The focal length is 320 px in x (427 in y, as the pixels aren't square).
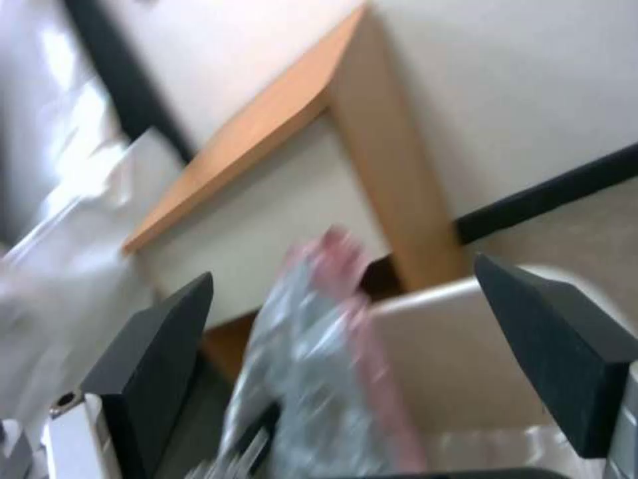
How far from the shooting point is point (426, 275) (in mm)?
431

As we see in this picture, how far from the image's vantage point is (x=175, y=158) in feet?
2.442

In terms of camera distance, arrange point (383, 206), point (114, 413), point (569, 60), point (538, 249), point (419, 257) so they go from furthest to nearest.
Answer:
point (538, 249)
point (569, 60)
point (419, 257)
point (383, 206)
point (114, 413)

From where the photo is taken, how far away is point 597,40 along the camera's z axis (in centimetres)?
50.1

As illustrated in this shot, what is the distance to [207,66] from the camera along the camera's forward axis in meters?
0.679

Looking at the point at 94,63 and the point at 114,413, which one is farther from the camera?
the point at 94,63

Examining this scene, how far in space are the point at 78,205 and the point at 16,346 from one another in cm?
22.0

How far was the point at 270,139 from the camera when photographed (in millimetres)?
314

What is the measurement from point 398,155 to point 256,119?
19.8 centimetres

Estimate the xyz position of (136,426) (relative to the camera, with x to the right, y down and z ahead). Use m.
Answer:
(-0.042, 0.032, 0.073)

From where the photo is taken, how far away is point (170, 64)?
696 millimetres

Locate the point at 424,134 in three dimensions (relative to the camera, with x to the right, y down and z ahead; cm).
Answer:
(20.5, -15.7, 63.5)

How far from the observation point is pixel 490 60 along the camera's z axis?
549mm

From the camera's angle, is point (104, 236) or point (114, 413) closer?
point (114, 413)

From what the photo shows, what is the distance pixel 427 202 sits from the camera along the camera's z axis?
1.763 ft

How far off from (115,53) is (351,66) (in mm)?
572

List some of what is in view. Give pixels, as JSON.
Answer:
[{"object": "bag", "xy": [319, 373]}]

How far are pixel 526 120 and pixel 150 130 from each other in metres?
0.761
